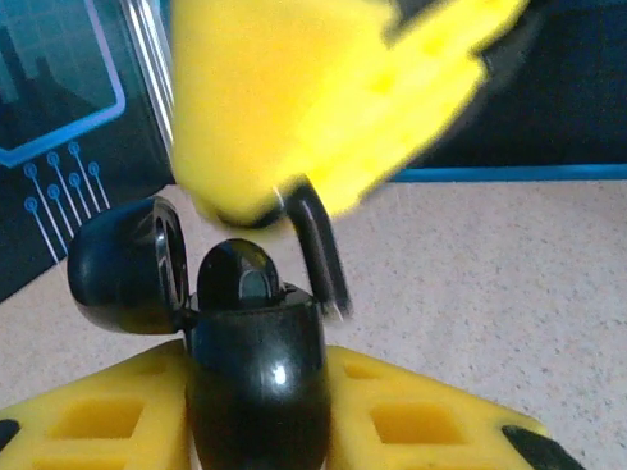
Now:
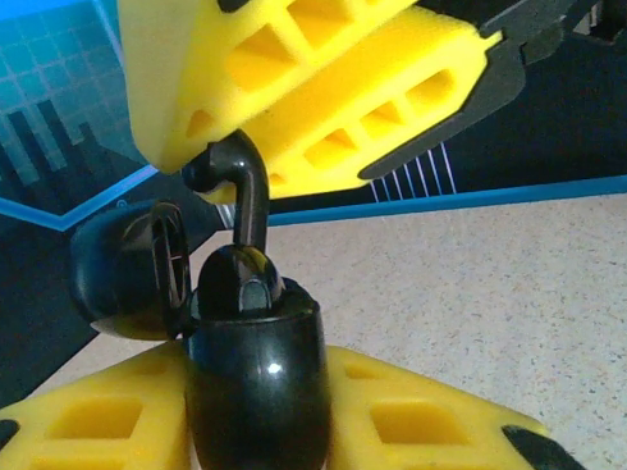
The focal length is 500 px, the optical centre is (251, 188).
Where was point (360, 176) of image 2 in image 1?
moved
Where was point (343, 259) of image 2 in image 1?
hidden
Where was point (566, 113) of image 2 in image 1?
[516, 102]
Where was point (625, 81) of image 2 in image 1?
[572, 77]
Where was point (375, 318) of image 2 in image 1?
hidden
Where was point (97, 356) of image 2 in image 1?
[38, 297]
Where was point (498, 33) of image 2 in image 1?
moved
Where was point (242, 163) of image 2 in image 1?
moved
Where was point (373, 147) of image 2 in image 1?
moved
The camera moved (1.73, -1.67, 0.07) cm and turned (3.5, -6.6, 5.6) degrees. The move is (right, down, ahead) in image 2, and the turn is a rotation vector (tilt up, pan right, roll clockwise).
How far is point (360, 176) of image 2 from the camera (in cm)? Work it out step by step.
Match in image 1: it moved, so can't triangulate
Depth by eye ~ 10.8 cm
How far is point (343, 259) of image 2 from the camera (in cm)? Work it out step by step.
Match in image 1: hidden, so can't triangulate
Depth by eye ~ 58.7 cm
